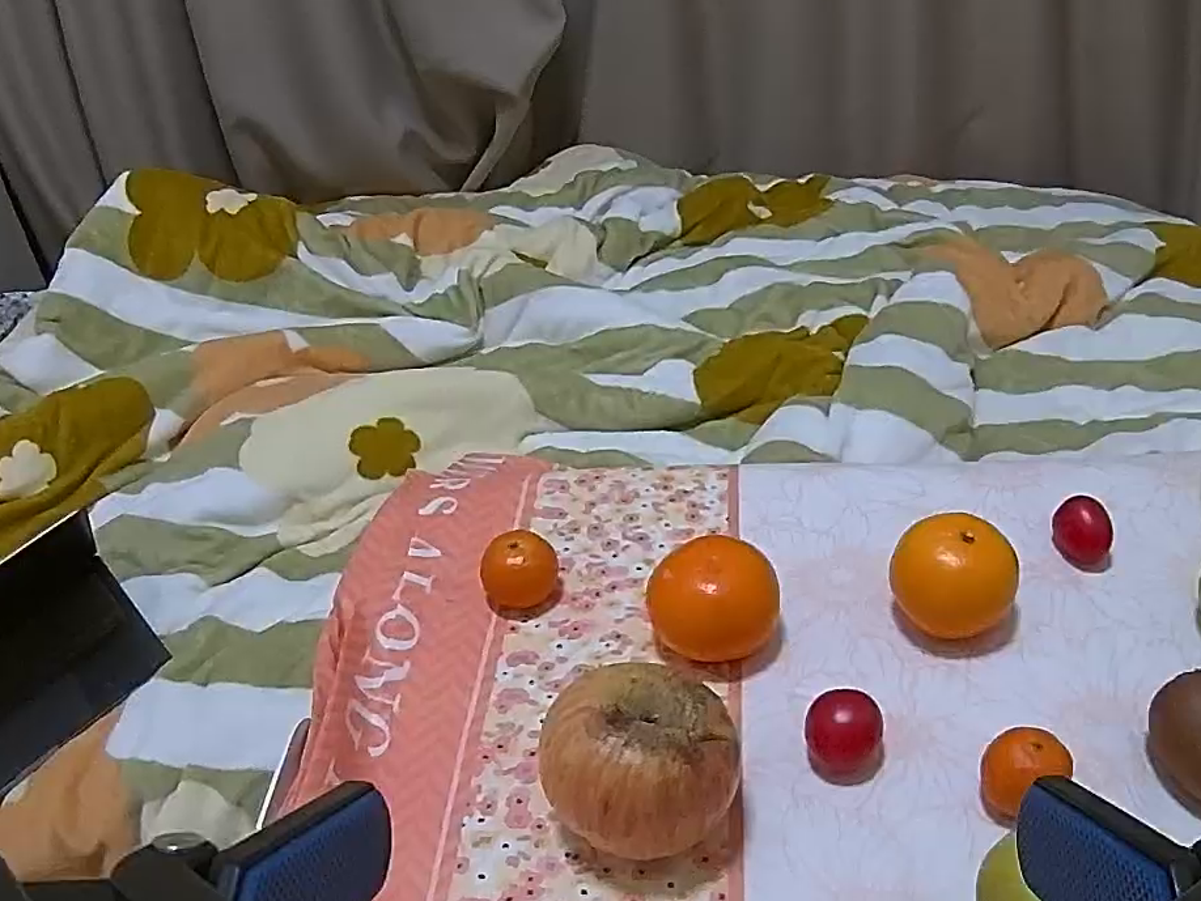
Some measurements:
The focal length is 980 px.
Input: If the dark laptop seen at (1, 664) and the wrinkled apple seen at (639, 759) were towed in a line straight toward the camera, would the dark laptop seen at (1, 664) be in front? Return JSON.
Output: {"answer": "no"}
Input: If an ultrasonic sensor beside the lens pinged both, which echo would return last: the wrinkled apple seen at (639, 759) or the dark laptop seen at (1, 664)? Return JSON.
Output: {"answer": "the dark laptop"}
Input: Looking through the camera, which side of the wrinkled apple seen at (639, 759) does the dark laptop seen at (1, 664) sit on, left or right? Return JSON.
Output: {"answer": "left"}
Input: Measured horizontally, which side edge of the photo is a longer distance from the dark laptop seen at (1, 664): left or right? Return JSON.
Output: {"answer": "right"}
